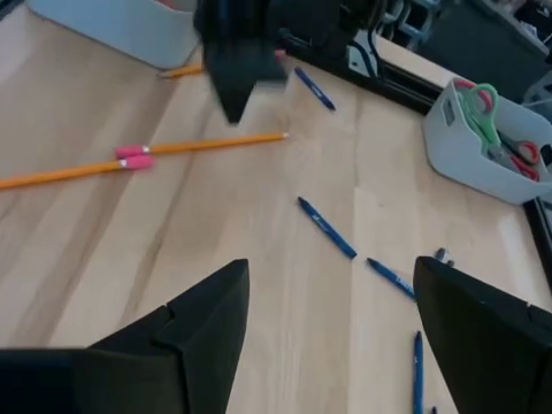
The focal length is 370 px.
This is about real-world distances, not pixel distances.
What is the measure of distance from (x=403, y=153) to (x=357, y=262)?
211 millimetres

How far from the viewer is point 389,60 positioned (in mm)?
632

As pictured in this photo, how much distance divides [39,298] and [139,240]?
0.267 ft

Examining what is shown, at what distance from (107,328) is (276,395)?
0.138 m

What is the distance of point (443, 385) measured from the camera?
0.346 metres

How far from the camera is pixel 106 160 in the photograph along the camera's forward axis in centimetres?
35.2

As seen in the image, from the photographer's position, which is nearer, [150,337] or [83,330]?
[150,337]

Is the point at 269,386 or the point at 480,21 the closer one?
the point at 269,386

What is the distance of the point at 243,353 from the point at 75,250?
0.514 feet

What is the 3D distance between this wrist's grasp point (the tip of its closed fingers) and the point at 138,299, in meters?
0.232

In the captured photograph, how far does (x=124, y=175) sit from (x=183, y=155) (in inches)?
2.44

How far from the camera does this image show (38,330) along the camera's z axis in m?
0.263

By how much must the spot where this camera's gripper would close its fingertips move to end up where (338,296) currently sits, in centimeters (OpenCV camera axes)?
(4.5, 6.8, 25.2)

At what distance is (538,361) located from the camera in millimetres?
56

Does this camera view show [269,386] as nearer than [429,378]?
Yes

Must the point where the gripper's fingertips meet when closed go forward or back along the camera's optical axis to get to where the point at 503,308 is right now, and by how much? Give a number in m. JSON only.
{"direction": "back", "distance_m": 0.039}

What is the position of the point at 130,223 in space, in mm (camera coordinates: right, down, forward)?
(-125, 14, 328)

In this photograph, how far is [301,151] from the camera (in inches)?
17.76

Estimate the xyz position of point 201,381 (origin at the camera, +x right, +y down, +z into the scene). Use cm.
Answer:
(-1.4, 3.2, 6.9)

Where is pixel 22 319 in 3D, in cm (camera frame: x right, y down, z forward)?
(-17.5, 7.8, 26.4)

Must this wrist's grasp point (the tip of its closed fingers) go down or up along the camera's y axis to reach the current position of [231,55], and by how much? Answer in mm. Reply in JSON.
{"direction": "up", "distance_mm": 116}

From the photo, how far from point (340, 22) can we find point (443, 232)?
318 millimetres

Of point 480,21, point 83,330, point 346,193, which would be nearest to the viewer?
point 83,330

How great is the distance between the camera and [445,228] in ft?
1.537

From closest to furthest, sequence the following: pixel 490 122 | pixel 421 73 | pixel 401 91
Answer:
pixel 490 122 → pixel 401 91 → pixel 421 73

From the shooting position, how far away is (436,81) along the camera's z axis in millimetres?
658

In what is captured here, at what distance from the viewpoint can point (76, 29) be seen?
42.3 centimetres
